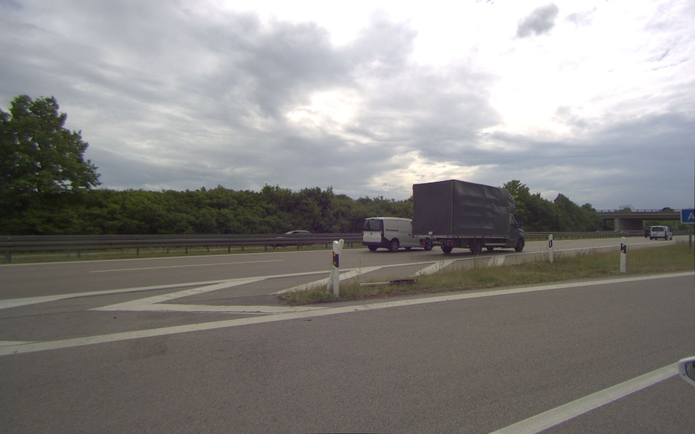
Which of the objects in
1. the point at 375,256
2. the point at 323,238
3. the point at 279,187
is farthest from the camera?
the point at 279,187

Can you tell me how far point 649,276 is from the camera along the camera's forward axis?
9.83 metres

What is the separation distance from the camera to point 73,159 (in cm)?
2967

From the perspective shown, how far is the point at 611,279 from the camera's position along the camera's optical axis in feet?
30.0

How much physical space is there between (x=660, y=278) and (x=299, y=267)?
32.2 feet

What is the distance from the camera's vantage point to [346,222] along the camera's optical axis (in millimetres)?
19040

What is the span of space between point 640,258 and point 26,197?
3925 centimetres

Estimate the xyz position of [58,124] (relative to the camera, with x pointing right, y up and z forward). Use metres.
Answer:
(-24.83, 7.80, 30.35)

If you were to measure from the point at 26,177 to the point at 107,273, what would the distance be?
2598 cm

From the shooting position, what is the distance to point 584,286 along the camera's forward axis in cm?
821

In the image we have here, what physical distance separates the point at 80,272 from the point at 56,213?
2521cm

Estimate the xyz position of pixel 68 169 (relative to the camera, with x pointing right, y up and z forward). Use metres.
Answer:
(-23.41, 4.02, 29.68)

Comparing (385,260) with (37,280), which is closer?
(37,280)

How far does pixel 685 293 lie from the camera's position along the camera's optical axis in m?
7.64

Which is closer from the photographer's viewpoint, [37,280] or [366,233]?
[37,280]

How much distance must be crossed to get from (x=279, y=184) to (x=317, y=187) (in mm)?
5125

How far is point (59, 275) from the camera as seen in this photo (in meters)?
8.83

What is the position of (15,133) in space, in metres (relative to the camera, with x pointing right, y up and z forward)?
(-26.14, 6.50, 27.87)

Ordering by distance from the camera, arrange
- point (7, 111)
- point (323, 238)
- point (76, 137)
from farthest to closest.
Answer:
point (76, 137), point (7, 111), point (323, 238)

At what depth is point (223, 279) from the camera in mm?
8546

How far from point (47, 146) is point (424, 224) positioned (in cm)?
3048

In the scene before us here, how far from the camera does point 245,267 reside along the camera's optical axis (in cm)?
1087

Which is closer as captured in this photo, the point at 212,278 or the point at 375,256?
the point at 212,278
